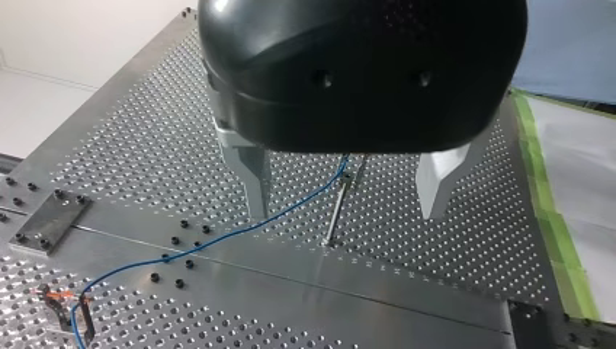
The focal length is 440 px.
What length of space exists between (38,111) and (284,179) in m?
1.502

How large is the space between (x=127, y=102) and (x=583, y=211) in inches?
32.32

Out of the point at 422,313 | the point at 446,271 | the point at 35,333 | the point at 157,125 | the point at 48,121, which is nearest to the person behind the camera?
the point at 35,333

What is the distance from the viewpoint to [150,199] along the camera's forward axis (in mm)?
622

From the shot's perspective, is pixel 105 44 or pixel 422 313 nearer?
pixel 422 313

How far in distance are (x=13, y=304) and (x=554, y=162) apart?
35.95 inches

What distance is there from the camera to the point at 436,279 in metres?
0.604

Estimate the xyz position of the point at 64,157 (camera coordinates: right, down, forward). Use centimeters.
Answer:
(-36.6, -4.5, 65.3)

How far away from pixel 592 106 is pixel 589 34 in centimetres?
28.3

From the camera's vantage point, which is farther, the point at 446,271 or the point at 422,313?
the point at 446,271

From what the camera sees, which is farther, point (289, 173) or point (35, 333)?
point (289, 173)

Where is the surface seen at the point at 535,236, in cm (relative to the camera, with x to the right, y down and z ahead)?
(35.4, 7.6, 70.6)

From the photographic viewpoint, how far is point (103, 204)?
60.1 cm

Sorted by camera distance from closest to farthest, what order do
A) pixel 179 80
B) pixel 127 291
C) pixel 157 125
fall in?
pixel 127 291, pixel 157 125, pixel 179 80

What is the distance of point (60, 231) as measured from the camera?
0.553 m

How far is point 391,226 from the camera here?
2.187 feet

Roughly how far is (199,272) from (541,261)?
49.8cm

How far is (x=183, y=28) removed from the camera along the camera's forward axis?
1.016m

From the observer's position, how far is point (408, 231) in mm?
663

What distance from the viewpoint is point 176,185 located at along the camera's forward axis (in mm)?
651

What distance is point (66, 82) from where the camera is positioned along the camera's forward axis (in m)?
1.881

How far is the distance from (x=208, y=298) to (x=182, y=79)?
0.498 m

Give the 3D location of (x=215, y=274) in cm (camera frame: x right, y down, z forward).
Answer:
(-12.1, 10.7, 55.2)
